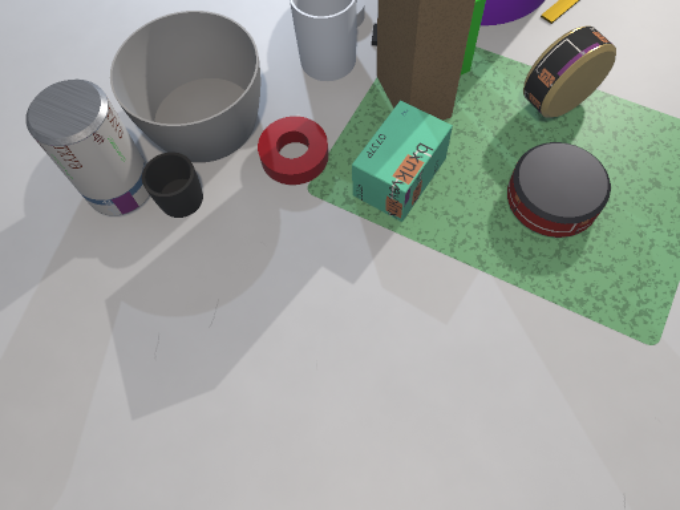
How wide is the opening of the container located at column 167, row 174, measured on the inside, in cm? roughly 4.1 centimetres
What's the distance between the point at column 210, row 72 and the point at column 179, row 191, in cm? roughly 17.0 centimetres
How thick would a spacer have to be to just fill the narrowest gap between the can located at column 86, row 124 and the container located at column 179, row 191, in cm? roughly 0.6 centimetres
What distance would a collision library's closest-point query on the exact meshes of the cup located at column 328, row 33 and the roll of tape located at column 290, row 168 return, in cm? roughly 6.3 centimetres
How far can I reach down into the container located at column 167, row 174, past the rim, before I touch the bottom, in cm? roughly 3.8 centimetres
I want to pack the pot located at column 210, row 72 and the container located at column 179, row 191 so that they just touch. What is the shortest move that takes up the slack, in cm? roughly 0.7 centimetres
